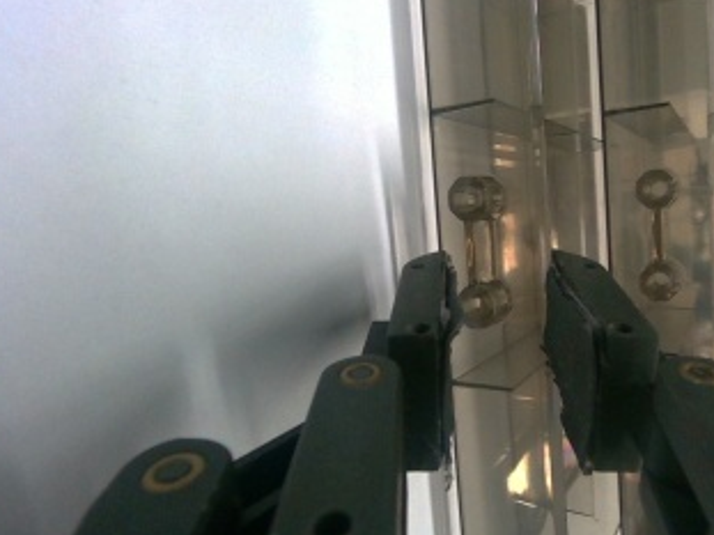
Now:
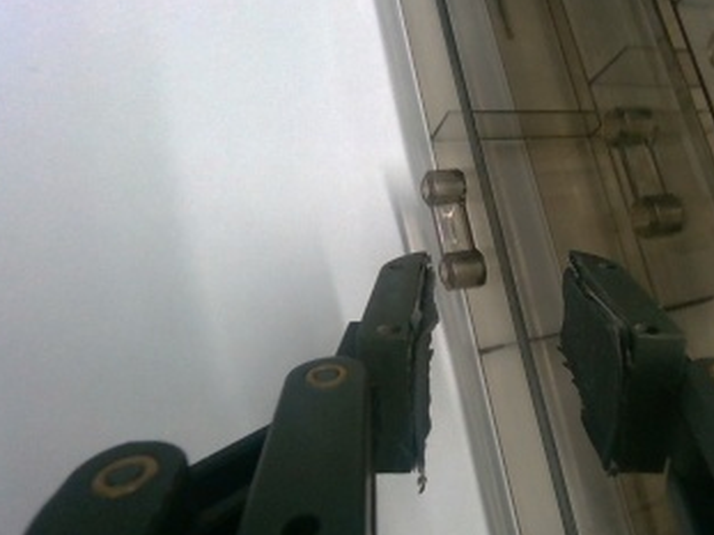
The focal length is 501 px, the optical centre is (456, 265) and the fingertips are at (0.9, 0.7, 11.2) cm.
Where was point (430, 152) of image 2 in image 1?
[420, 127]
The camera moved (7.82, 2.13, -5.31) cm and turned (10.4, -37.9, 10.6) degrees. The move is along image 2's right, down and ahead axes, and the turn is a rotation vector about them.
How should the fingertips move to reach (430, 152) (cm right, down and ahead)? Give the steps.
Match in image 1: (420, 127)
Lens distortion: small
Corrected for the turn = (420, 127) rotated by (-10.4, 37.9, -10.6) degrees = (762, 184)
Disparity in x = 762 - 430 = 332 px
Pixels from centre = 762 - 456 = 306 px
Depth = (focal length * move right - pixels from centre * move ahead) / disparity = (501 * 7.82 - 306 * (-5.31)) / 332 = (3917.82 - (-1624.86)) / 332 = 5542.68 / 332 = 16.7 cm
Right of the camera = (x - centre x) * depth / focal length = (430 - 456) * 16.7 / 501 = -0.9 cm
Down from the camera = (y - centre y) * depth / focal length = (152 - 265) * 16.7 / 501 = -3.8 cm
From the fingertips = (right, down, depth) - fingertips = (-0.9, -3.8, 16.7) - (0.9, 0.7, 11.2) = (-1.8, -4.5, 5.5) cm
Between the fingers? no
